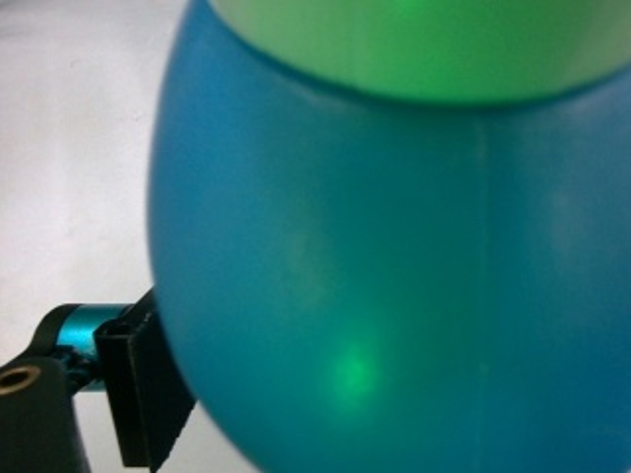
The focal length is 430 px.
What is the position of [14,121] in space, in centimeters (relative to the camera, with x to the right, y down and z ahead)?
(-19.0, -7.3, 28.7)

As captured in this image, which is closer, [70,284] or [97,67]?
[70,284]

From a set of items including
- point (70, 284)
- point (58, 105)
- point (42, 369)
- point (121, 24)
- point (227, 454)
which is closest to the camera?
point (42, 369)

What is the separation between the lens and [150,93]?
29.0 cm

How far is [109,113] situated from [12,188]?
0.070 m

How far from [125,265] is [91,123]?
11.2cm

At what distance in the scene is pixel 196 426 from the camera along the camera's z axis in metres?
0.180

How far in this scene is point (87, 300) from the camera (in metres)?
0.215

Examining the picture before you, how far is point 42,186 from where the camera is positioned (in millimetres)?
256

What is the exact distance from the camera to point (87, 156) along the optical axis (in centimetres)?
26.5

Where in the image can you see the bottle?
[424,267]

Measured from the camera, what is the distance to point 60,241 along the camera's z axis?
23.5cm

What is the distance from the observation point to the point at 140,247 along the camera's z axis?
0.228 meters

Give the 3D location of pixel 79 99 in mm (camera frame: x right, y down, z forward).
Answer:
(-153, -90, 292)

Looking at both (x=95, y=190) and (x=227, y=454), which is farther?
(x=95, y=190)

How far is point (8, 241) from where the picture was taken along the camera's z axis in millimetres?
238

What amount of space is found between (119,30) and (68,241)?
18.5 cm
